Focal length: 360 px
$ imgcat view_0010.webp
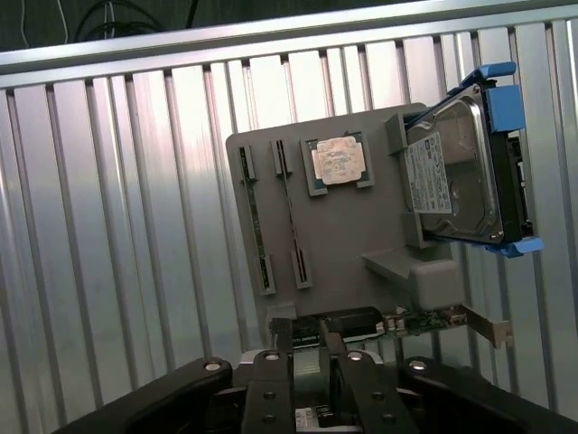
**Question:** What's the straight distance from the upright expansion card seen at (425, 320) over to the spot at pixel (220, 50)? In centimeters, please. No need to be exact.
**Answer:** 32

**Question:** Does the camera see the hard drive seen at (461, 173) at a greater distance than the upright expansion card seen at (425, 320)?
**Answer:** nope

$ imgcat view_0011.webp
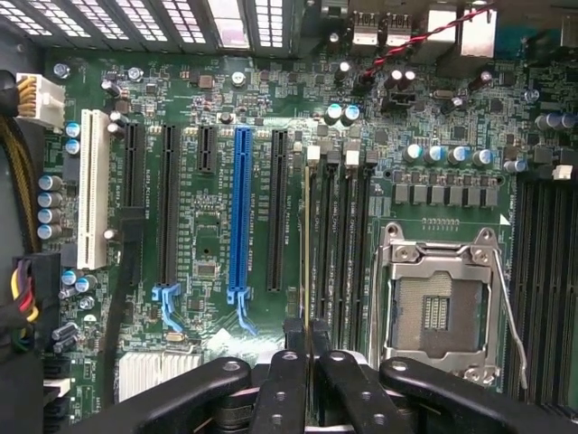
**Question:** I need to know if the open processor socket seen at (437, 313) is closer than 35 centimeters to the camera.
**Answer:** yep

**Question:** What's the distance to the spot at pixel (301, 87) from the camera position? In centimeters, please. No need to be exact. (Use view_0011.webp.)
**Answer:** 20

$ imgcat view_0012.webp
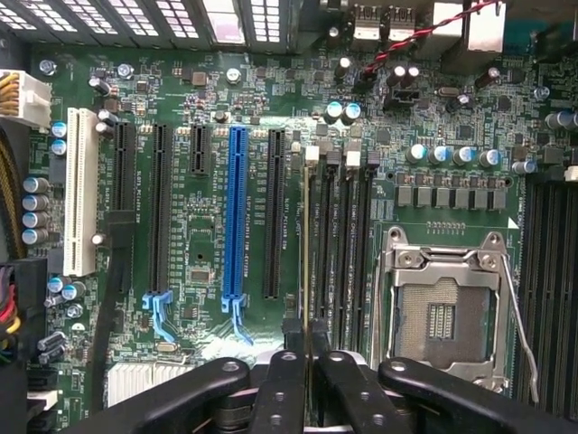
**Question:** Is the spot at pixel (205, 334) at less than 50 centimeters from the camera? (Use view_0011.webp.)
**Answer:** yep

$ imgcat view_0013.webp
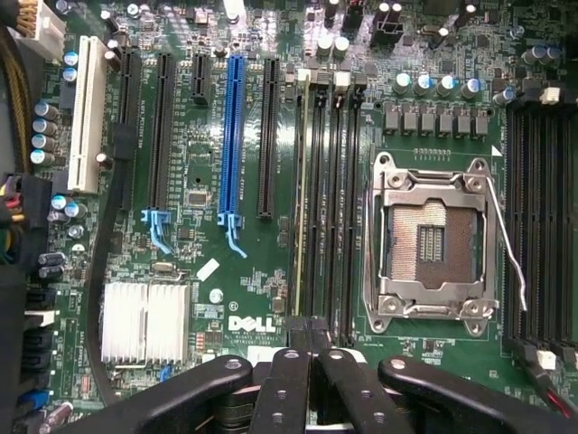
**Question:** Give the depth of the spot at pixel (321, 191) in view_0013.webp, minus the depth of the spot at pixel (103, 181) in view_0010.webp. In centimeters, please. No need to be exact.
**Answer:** -16

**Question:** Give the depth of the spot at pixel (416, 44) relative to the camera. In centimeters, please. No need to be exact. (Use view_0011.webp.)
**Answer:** 19

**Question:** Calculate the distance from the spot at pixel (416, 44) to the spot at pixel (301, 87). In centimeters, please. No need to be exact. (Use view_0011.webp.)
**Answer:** 7

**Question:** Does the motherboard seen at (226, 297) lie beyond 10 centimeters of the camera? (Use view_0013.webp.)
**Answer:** yep

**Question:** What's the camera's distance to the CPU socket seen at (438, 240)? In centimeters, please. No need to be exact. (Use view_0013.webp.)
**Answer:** 20

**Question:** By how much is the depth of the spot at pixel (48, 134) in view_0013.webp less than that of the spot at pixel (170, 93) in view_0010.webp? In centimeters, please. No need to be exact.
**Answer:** 16

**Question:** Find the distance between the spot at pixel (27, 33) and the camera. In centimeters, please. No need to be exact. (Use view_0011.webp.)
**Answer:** 19

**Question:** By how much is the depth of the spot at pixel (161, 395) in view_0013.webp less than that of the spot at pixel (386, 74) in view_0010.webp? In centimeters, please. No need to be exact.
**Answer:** 28

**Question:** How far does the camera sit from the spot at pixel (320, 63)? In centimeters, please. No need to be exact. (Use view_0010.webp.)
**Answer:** 37

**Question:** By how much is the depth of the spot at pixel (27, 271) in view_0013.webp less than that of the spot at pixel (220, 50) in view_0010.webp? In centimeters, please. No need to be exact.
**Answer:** 17

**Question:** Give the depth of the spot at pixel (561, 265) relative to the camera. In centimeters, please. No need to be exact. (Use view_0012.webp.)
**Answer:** 20

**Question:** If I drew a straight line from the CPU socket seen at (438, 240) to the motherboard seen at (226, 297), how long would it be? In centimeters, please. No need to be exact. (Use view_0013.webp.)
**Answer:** 13

